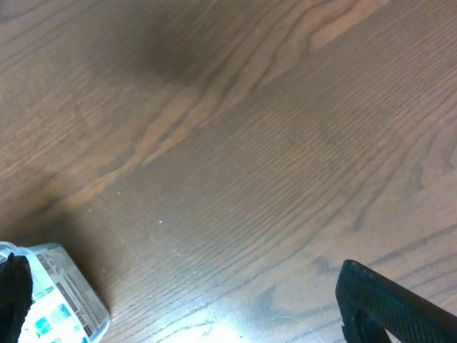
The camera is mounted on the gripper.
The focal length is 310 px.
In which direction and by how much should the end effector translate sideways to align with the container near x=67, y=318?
10.5 centimetres left

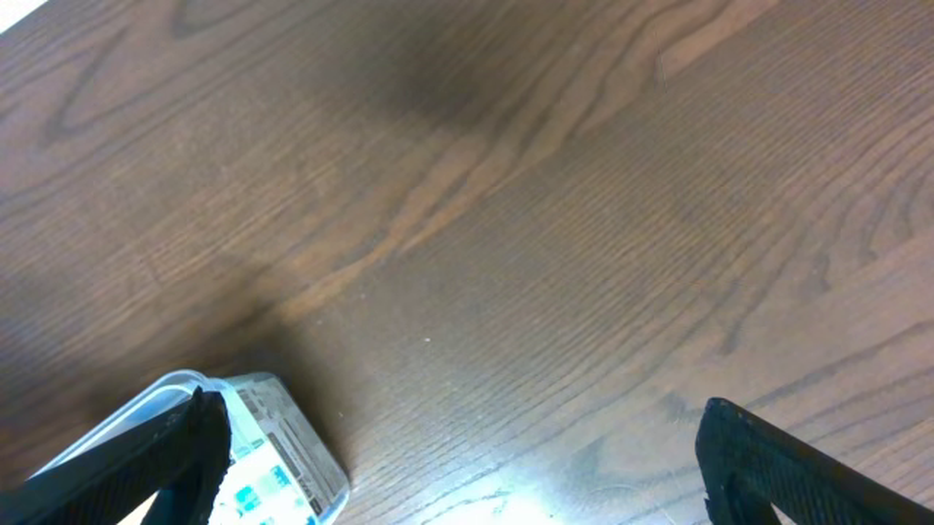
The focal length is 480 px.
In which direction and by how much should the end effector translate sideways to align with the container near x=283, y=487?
10.5 centimetres left

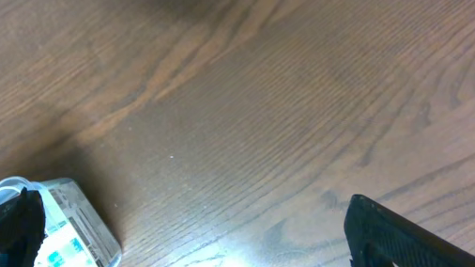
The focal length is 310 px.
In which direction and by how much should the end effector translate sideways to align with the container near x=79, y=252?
10.5 centimetres left

